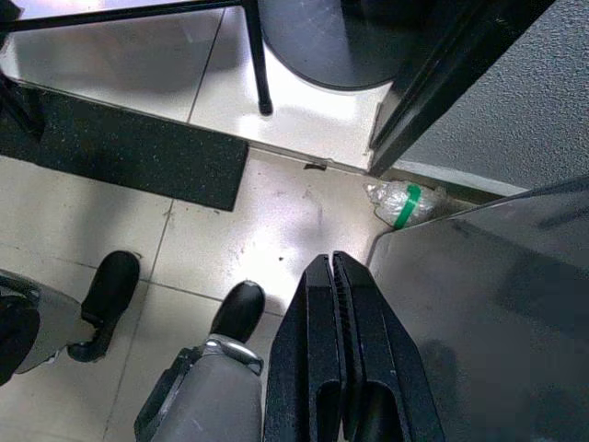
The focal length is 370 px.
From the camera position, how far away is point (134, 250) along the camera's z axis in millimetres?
657

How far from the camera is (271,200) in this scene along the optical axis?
2.212 feet

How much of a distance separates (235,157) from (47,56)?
1.250 ft

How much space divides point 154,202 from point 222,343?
40.5 centimetres

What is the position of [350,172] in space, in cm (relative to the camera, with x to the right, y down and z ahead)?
(10.1, -7.7, 67.8)

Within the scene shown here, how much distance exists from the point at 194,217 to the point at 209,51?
30.1 cm

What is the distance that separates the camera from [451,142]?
48.6 cm

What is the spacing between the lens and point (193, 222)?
0.668m

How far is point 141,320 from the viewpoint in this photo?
64.1cm

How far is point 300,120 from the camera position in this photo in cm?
65.4

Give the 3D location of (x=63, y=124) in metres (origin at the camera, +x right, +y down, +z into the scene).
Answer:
(-0.405, -0.158, 0.648)

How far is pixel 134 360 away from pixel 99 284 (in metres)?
0.144

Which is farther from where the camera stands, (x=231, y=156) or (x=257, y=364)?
(x=231, y=156)

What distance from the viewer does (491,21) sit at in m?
0.281

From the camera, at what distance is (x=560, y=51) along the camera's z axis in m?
0.308

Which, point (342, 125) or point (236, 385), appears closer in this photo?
point (236, 385)

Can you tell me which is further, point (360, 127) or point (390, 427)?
point (360, 127)

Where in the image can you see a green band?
[411,203]
